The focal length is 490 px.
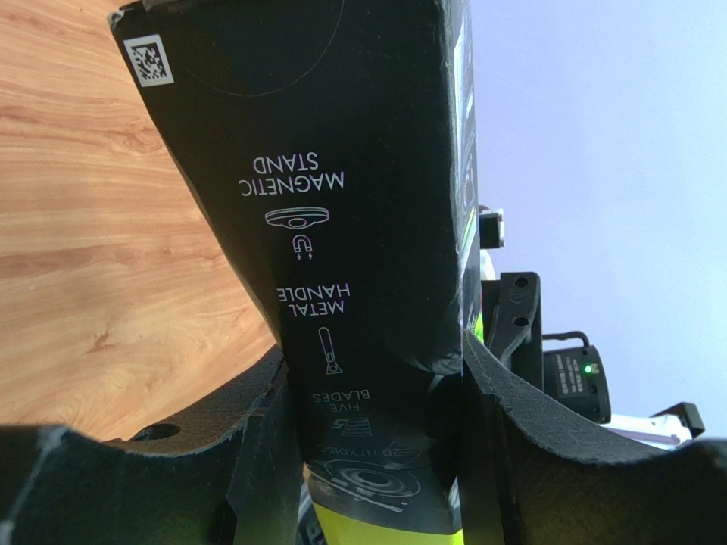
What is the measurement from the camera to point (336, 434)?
11.6 centimetres

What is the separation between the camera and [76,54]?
39.9 cm

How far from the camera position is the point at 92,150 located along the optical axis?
392 mm

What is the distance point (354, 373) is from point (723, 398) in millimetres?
875

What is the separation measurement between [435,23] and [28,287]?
1.102ft

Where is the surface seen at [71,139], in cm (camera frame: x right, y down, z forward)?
(-21.7, -9.9, 37.4)

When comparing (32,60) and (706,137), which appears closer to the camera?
(32,60)

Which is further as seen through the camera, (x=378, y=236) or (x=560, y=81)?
(x=560, y=81)

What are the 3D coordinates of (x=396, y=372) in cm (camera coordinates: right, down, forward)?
(0.7, 2.1, 10.5)

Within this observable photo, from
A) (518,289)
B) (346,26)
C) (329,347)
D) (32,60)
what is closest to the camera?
(346,26)

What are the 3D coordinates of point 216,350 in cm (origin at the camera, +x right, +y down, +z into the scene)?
(-14.0, 7.5, 47.4)

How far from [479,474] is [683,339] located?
2.652 feet

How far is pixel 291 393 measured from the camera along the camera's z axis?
0.11 meters

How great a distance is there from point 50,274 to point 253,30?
0.33 meters

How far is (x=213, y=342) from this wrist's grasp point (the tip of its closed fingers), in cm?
35.8

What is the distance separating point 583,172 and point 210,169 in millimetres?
779

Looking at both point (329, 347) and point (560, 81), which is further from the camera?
point (560, 81)

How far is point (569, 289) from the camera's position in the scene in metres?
0.78

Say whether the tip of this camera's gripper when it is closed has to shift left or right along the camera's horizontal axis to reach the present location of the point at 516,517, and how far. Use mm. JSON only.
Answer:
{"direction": "right", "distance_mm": 17}

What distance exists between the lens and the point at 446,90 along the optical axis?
7.3 cm

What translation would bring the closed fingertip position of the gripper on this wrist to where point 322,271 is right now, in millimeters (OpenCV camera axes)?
(-13, -21, -58)

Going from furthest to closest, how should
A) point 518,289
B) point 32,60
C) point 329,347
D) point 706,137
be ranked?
point 706,137 → point 32,60 → point 518,289 → point 329,347

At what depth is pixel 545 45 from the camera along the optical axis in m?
0.75

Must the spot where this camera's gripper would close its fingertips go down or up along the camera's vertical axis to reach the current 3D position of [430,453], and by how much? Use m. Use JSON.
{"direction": "down", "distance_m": 0.023}

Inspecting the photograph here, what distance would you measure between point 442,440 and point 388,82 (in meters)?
0.08

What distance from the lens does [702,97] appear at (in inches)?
27.29

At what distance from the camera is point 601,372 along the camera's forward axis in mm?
331
